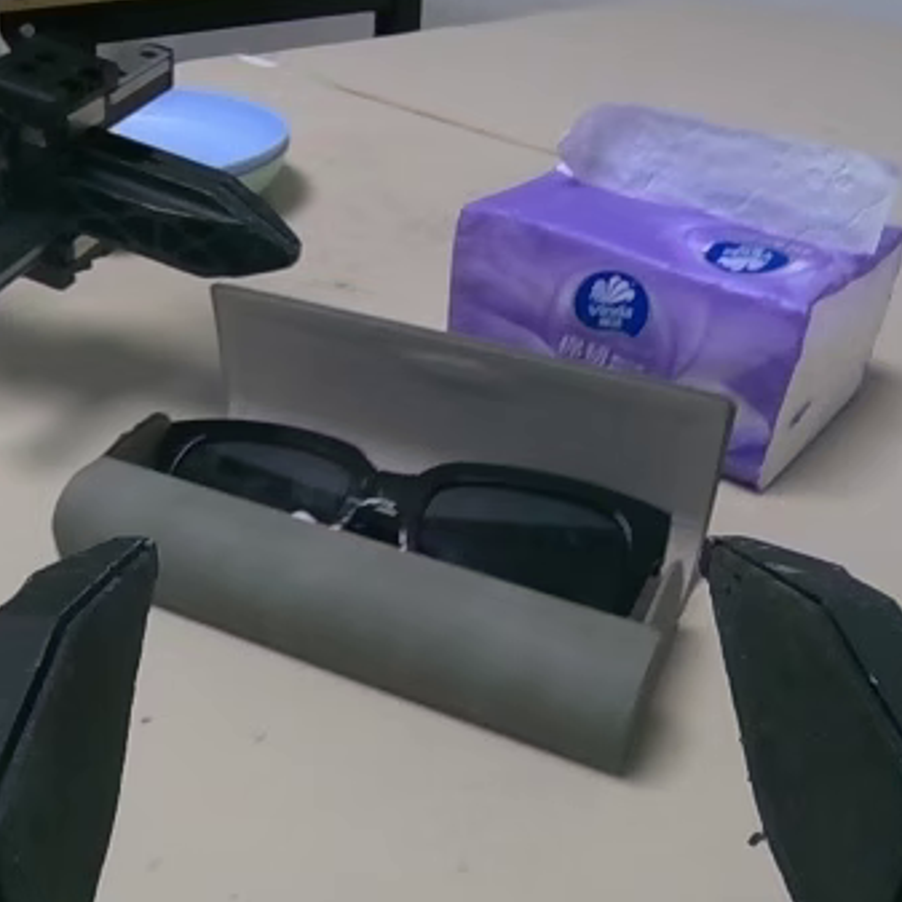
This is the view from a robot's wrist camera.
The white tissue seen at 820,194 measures 2.6 cm across.
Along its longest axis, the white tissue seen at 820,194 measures 10.5 cm.
